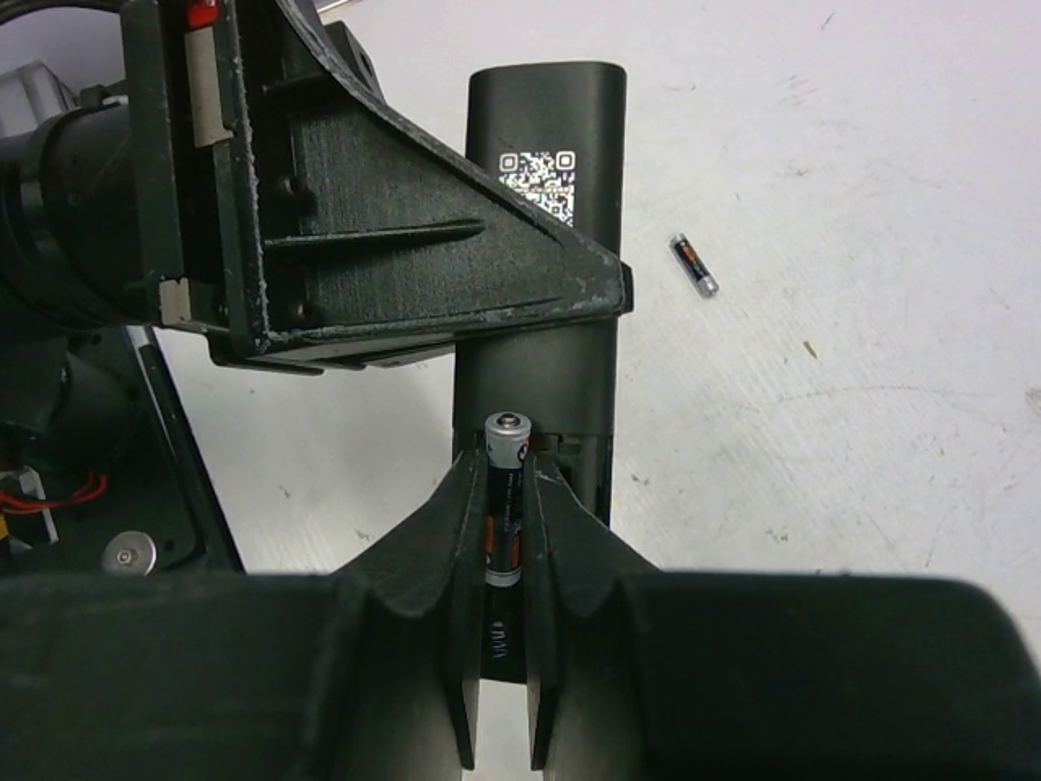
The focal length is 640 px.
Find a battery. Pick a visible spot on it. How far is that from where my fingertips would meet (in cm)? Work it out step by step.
Where the fingertips would meet: at (504, 469), depth ≈ 14.9 cm
Battery: at (508, 430), depth ≈ 14.1 cm
Ahead = object depth - fingertip depth = 14.1 - 14.9 = -0.8 cm
Right of the fingertips ≈ 0.1 cm
Down from the fingertips ≈ -1.0 cm
Distance = sqrt(ahead^2 + right^2 + down^2) = sqrt((-0.8)^2 + 0.1^2 + (-1.0)^2) = 1.3 cm
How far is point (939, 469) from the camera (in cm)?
35.3
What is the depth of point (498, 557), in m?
0.146
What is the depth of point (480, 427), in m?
0.154
